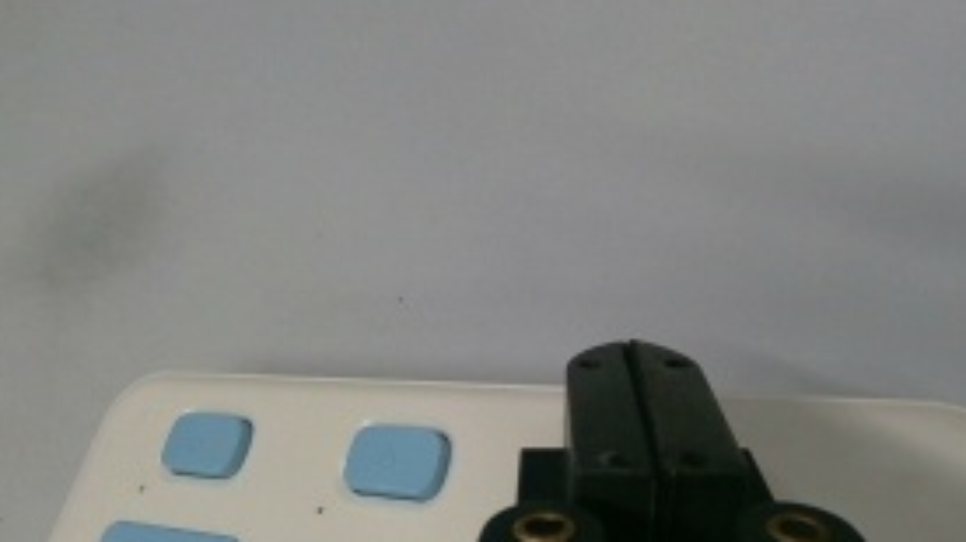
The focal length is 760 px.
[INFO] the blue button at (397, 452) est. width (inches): 0.5
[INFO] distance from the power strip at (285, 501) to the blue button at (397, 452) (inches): 0.9
